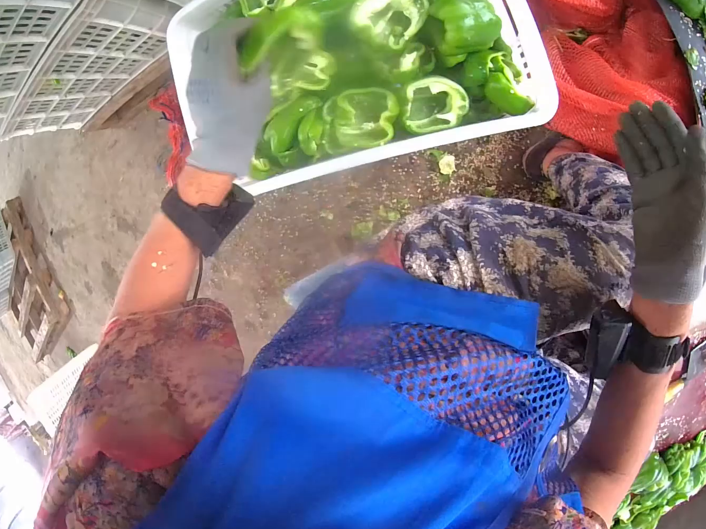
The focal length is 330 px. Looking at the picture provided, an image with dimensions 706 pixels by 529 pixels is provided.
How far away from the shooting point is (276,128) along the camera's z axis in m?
0.42

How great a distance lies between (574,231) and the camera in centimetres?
26.9

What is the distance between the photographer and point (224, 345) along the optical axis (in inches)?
8.30

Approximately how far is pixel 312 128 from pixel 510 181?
442mm

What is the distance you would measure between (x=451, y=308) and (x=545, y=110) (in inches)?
12.41

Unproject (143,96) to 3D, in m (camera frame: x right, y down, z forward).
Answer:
(-0.510, -0.408, 0.594)

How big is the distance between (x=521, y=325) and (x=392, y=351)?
0.339 ft

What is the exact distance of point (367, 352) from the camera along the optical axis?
0.23m

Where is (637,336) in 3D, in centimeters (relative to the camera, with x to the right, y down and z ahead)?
(22.4, 5.8, 17.9)

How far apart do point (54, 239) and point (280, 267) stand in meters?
1.07

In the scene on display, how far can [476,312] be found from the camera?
0.24m

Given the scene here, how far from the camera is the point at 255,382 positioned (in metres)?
0.17

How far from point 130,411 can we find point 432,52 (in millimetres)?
463

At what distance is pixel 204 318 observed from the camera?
0.24m

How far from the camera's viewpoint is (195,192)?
26.3 cm

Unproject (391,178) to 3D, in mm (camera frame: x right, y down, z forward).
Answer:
(80, -179, 660)

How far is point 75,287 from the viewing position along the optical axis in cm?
99.4
